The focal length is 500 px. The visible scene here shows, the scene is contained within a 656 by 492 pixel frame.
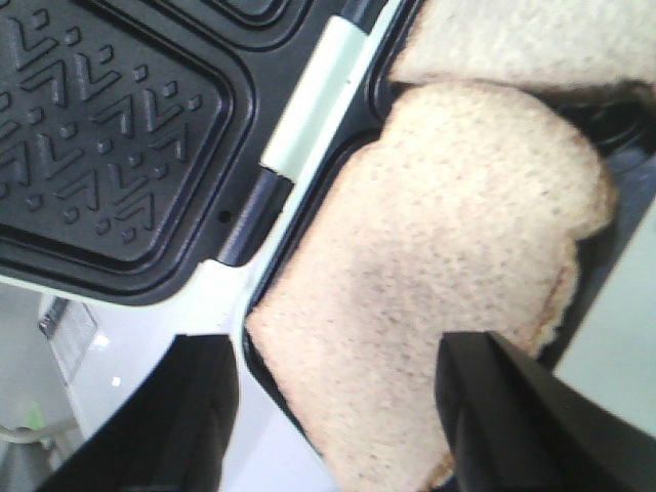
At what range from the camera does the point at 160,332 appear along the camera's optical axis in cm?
40.2

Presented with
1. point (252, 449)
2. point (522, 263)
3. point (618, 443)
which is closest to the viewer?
point (618, 443)

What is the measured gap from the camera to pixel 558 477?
7.2 cm

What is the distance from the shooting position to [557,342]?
0.482 ft

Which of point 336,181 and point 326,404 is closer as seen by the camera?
point 326,404

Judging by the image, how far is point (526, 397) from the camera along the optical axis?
86mm

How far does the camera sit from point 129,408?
0.296ft

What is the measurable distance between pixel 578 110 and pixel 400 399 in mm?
109

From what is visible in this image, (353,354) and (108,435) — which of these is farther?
(353,354)

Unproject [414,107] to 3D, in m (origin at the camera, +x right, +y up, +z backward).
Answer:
(0.034, 0.048, -0.193)

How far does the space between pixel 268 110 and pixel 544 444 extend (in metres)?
0.196

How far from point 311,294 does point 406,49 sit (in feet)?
0.354

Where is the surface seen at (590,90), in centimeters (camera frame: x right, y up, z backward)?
(7.9, 4.3, -15.1)

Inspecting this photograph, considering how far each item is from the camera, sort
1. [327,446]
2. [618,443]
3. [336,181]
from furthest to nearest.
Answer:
[336,181] → [327,446] → [618,443]

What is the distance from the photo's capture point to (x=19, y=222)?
0.692 ft

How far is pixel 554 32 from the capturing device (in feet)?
0.528

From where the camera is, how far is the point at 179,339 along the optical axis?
0.116 m

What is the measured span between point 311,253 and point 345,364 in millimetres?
50

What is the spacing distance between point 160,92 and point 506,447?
19.8cm

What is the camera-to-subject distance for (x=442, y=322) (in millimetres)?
160

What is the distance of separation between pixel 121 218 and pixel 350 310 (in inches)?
4.54

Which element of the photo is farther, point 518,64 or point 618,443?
point 518,64

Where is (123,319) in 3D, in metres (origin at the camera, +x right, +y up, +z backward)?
(-0.178, -0.075, -0.450)
